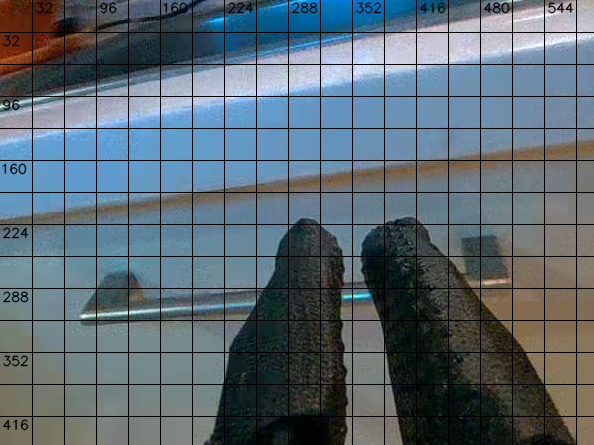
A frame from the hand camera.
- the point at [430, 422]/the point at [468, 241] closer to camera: the point at [430, 422]
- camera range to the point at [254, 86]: 14.7 cm
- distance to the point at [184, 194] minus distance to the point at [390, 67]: 4.2 cm
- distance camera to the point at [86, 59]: 44.1 cm
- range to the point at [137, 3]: 63.2 cm
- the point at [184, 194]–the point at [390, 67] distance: 9.0 cm
